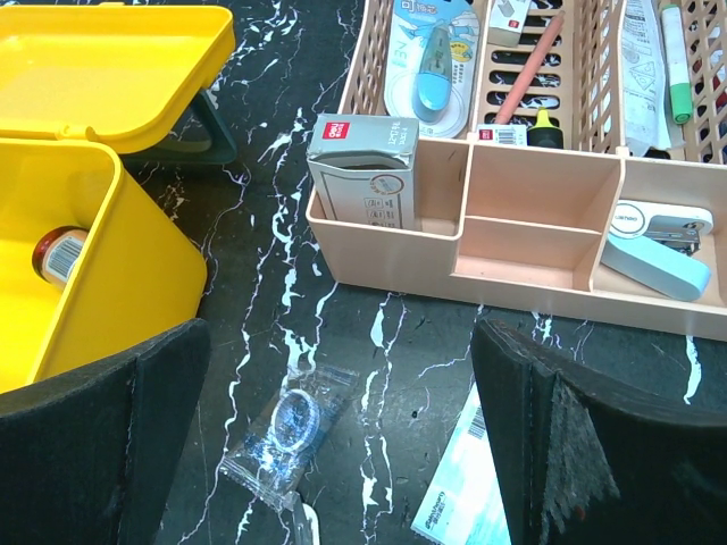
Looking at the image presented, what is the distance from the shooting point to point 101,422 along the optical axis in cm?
8.4

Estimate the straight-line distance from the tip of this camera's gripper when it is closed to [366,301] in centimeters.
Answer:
16.5

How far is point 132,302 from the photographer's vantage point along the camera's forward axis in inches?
9.54

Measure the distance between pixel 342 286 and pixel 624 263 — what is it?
0.590 ft

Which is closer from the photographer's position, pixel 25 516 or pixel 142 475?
pixel 25 516

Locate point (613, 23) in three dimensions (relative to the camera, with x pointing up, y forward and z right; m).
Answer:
(0.161, 0.280, 0.158)

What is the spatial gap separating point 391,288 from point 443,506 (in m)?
0.14

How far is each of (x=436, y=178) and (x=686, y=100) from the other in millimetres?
214

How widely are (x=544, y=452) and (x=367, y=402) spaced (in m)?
0.20

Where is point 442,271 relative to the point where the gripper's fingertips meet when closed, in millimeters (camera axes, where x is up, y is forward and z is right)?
(20, 120, 55)

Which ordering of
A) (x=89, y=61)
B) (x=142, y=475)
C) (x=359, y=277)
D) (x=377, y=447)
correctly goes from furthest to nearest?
(x=89, y=61)
(x=359, y=277)
(x=377, y=447)
(x=142, y=475)

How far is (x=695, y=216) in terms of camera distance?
0.26m

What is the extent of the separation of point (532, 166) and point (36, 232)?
35.8 centimetres

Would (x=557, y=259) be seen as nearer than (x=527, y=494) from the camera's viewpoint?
No

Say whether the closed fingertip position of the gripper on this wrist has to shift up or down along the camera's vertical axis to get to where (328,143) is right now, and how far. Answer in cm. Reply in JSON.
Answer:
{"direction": "up", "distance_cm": 8.3}

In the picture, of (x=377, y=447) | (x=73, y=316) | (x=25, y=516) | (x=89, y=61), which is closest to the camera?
(x=25, y=516)

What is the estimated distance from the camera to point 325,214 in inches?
10.58

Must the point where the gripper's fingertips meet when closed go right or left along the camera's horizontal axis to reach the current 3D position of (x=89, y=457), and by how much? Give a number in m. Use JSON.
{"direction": "left", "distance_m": 0.042}

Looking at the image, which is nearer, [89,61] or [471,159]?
[471,159]

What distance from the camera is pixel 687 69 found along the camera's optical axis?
1.122 ft

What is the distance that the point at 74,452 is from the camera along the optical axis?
0.08 m

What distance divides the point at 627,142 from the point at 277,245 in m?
0.27

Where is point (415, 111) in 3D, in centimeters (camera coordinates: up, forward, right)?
(12.8, 34.5, 3.9)

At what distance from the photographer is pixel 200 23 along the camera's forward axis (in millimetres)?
327

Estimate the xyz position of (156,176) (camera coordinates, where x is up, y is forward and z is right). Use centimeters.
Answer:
(8.5, 37.7, -17.7)

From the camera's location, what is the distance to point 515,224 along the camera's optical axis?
0.846 feet

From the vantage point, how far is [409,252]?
9.96 inches
